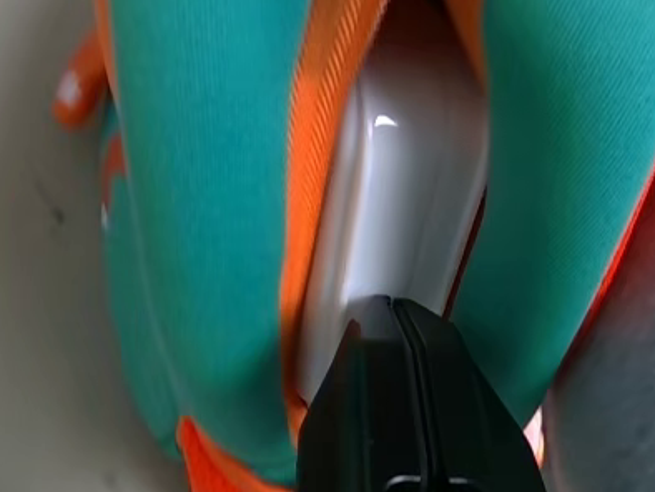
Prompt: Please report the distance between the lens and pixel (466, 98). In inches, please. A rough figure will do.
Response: About 4 inches from the camera.

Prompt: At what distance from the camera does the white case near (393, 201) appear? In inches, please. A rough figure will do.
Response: The white case near (393, 201) sits about 4 inches away.

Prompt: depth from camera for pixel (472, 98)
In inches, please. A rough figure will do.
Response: Maybe 4 inches.

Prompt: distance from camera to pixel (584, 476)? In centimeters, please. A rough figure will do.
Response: About 11 centimeters from the camera.

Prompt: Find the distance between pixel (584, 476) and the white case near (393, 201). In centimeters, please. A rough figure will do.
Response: Best guess: 6 centimeters.

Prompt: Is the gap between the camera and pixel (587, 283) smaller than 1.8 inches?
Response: No.

